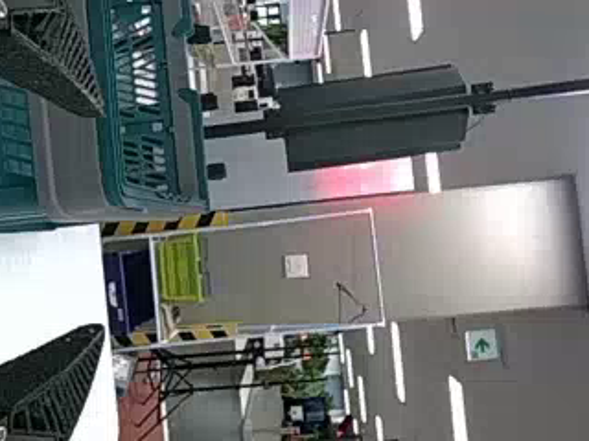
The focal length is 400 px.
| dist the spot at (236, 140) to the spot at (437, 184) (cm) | 235 |
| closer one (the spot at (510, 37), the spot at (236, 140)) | spot at (236, 140) |
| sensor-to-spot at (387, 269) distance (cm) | 226 |
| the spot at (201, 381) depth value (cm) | 457 |
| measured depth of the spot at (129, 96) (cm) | 56 |
